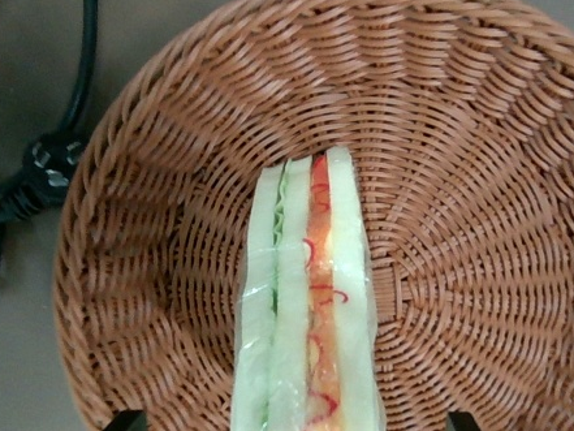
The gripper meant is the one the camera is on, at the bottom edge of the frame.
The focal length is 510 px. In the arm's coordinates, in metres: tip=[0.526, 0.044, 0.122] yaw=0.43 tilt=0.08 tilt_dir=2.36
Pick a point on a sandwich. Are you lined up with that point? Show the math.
Sandwich: pixel (306, 335)
Where the gripper would land: (300, 417)
Error right in the image ≈ 0.000 m
Error up in the image ≈ 0.022 m
Image right, in the arm's axes = (cos(yaw), sin(yaw)) = (cos(0.43), sin(0.43)) = (0.909, 0.417)
Image up, in the arm's axes = (-sin(yaw), cos(yaw)) = (-0.417, 0.909)
Move = error right · image right + error up · image up = 0.000 · (0.909, 0.417) + 0.022 · (-0.417, 0.909) = (-0.009, 0.020) m
New position = tip + move = (0.526, 0.044) + (-0.009, 0.020) = (0.517, 0.064) m
Distance to move = √((-0.009)² + 0.020²) = 0.022 m
Lined up (within 0.02 m)? 0.022 ≥ 0.02, so no
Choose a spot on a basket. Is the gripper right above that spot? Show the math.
Basket: pixel (543, 198)
Where the gripper would land: (300, 417)
Error right in the image ≈ 0.117 m
Error up in the image ≈ 0.073 m
Image right, in the arm's axes = (cos(yaw), sin(yaw)) = (cos(0.43), sin(0.43)) = (0.909, 0.417)
Image up, in the arm's axes = (-sin(yaw), cos(yaw)) = (-0.417, 0.909)
Move = error right · image right + error up · image up = 0.117 · (0.909, 0.417) + 0.073 · (-0.417, 0.909) = (0.076, 0.115) m
New position = tip + move = (0.526, 0.044) + (0.076, 0.115) = (0.602, 0.159) m
Distance to move = √(0.076² + 0.115²) = 0.138 m
Lined up (within 0.02 m)? 0.138 ≥ 0.02, so no
